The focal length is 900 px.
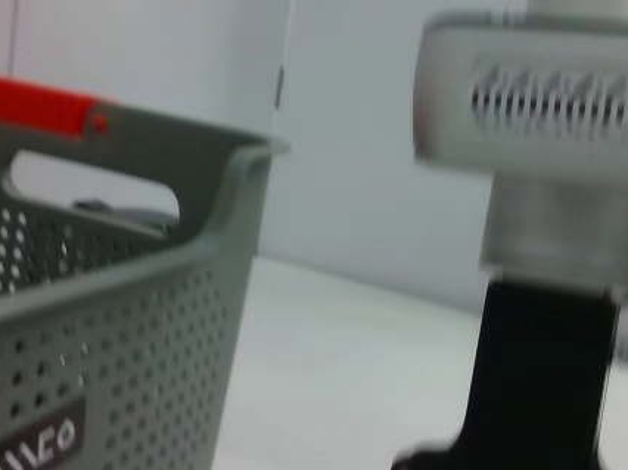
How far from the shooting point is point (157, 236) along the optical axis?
45.3 cm

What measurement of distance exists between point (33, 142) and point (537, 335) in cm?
31.5

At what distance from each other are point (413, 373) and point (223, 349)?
31.1 cm

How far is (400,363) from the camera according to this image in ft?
2.276

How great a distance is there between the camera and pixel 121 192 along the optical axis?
0.711 m

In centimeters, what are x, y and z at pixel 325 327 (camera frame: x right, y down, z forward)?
(0.9, 7.8, 75.1)

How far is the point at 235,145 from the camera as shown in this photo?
1.391 ft

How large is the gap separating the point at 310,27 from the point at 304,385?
403 mm

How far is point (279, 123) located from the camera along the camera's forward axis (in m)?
0.911

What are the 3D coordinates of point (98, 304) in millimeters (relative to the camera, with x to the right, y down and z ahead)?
(-69, 22, 285)

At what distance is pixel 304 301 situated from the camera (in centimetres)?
81.1

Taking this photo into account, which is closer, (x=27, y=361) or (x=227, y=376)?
(x=27, y=361)

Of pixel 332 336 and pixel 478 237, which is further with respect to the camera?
pixel 478 237

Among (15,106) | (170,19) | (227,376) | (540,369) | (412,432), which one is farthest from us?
(170,19)

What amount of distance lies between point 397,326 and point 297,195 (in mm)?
202

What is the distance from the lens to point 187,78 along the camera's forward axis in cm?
75.4

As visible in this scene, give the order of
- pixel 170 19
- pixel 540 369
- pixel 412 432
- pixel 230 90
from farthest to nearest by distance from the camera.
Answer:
1. pixel 230 90
2. pixel 170 19
3. pixel 412 432
4. pixel 540 369

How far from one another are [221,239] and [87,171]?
0.355 meters

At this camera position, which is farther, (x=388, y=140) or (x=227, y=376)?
(x=388, y=140)

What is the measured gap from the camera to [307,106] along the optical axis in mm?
897

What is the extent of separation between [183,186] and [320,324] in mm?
335

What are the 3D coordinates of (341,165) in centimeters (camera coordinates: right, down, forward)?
(2.7, -6.9, 89.5)

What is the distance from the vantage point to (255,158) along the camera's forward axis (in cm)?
36.0
